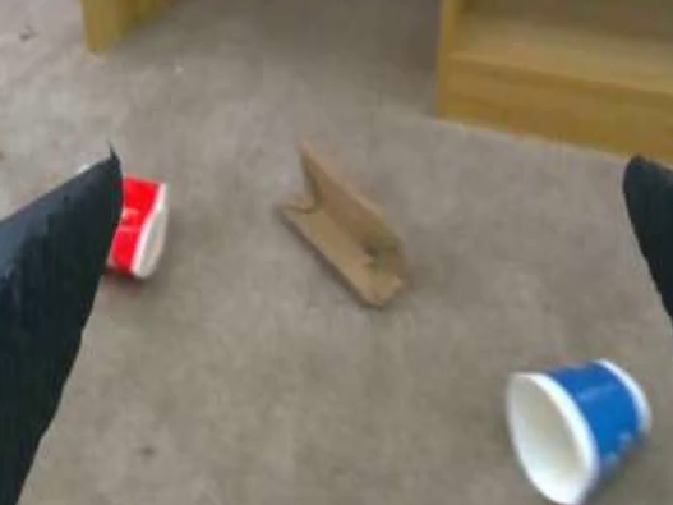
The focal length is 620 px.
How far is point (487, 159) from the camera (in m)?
0.929
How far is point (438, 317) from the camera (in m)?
0.704
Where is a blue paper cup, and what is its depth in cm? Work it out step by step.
Location: (577, 417)
Endpoints: (513, 445), (650, 423)
Size in the image = sqrt((650 - 513)^2 + (445 - 423)^2) = 139 px
True size: about 12.7 cm
Depth = focal length * true size / size in the image = 620 * 12.7 / 139 = 56.6 cm
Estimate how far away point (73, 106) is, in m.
1.045
